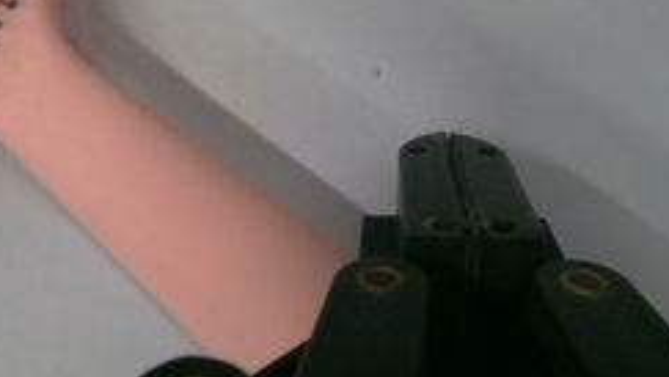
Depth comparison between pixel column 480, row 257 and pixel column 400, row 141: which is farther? Of the pair pixel column 480, row 257 and pixel column 400, row 141, the one farther out is pixel column 400, row 141.
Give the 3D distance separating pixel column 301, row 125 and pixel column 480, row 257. Pixel column 301, row 125 and pixel column 480, row 257 are 6.1cm apart.
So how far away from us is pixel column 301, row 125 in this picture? Relative to the camera, pixel column 301, row 125 sits at a depth of 12.5cm.
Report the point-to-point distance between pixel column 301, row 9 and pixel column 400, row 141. The distance separating pixel column 301, row 9 and pixel column 400, row 141 is roughly 3.7cm.
